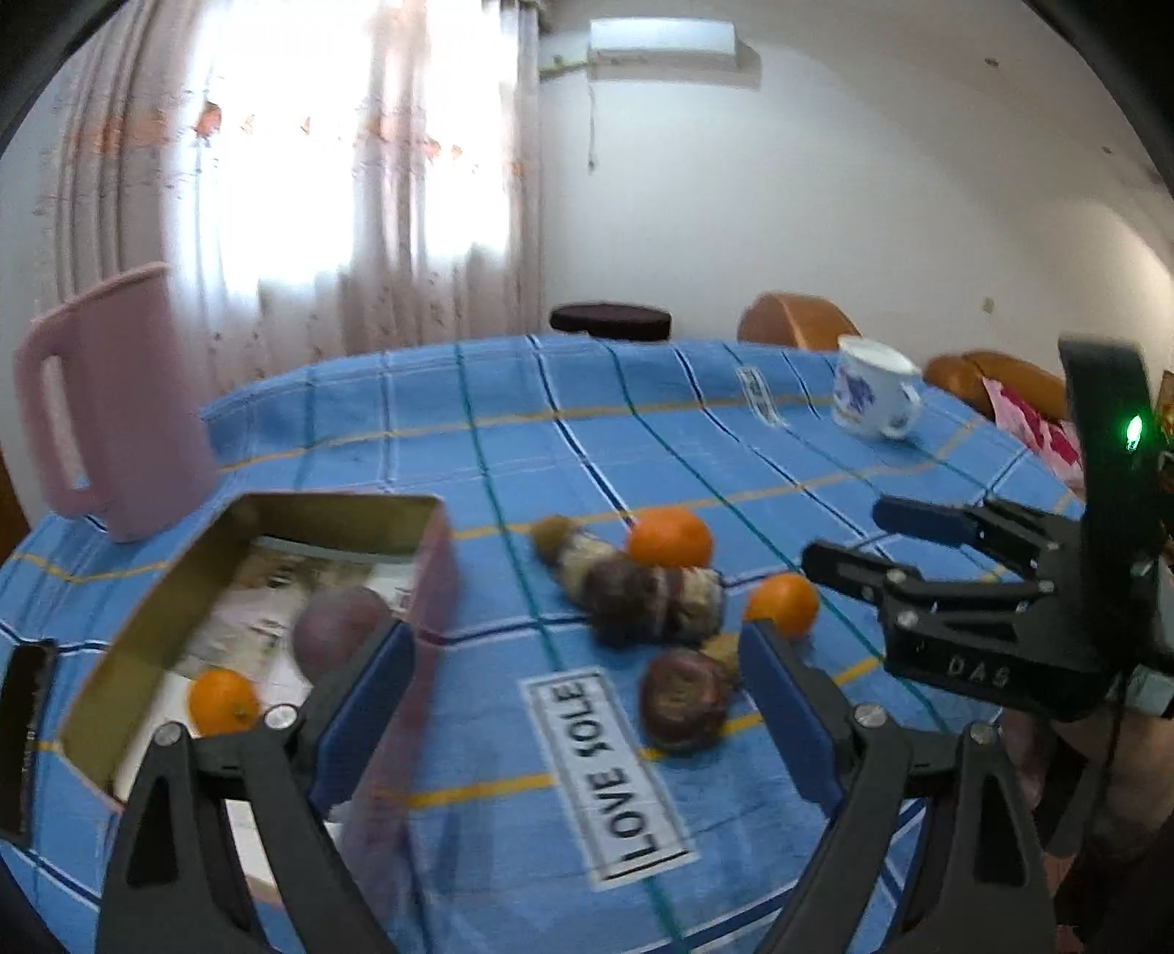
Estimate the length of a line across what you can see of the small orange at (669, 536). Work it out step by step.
Real span: about 4.6 cm
Endpoints: (627, 536), (712, 536)
Span in pixels = 712 - 627 = 85 px
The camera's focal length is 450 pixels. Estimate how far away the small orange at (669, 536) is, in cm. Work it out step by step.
Distance = focal length * real span / span in pixels = 450 * 4.6 / 85 = 24.4 cm
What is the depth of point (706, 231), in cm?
208.0
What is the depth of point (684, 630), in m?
0.191
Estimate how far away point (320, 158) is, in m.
0.836
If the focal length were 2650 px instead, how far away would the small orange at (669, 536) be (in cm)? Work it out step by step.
Distance = focal length * real span / span in pixels = 2650 * 4.6 / 85 = 143.4 cm
